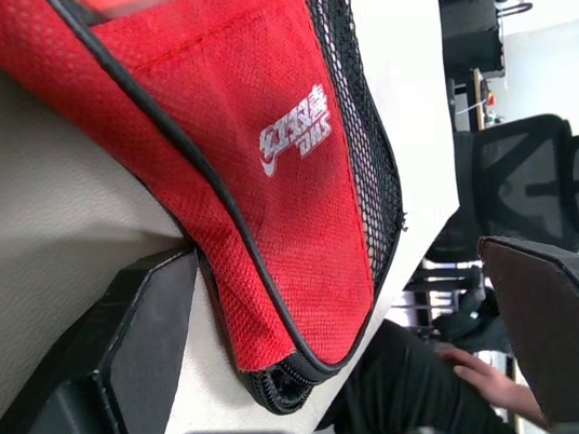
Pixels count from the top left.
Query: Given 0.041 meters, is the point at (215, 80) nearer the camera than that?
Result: no
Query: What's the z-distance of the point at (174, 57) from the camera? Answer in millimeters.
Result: 80
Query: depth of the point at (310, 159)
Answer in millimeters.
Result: 127
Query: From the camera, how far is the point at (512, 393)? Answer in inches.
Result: 27.9
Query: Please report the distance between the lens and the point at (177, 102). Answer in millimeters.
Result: 81
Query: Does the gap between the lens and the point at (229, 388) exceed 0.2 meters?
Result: no
